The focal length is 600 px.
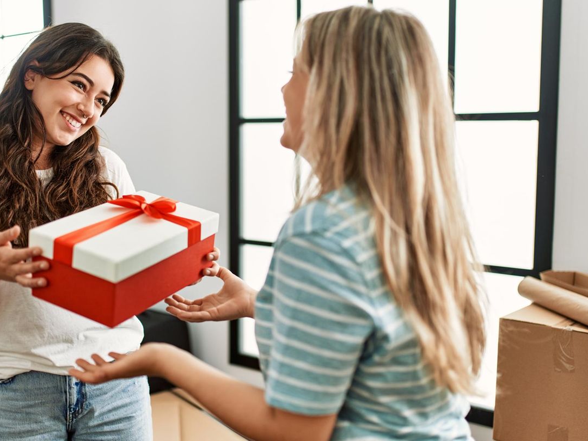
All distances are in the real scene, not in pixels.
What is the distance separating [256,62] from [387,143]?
170cm

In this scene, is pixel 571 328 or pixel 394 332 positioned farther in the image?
pixel 571 328

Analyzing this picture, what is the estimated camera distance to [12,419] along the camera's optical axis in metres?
1.07

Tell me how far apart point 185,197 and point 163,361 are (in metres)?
1.69

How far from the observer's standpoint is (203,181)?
2.38 m

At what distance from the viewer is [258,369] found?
2352mm

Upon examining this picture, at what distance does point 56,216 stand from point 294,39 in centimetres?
63

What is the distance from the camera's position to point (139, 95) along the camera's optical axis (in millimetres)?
2508

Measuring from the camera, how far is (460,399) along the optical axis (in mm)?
781

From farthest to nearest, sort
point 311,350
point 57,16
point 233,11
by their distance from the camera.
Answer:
point 57,16 > point 233,11 > point 311,350

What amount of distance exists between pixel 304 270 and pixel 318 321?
6 centimetres

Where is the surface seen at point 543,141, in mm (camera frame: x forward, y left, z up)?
(1745, -715, 226)

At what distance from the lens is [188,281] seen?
1.14m

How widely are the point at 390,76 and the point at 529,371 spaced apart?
106cm

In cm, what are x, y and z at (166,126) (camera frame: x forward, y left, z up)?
(245, 53, 39)

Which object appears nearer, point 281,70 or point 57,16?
point 281,70

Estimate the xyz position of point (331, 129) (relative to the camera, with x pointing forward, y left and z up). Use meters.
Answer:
(0.70, -0.04, 0.11)

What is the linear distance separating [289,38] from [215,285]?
39.0 inches

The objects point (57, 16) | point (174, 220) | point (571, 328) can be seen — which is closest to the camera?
point (174, 220)

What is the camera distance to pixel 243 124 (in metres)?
2.31

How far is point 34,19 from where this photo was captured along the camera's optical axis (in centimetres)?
295

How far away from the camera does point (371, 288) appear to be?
0.65 meters

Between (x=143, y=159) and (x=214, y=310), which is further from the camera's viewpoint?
(x=143, y=159)
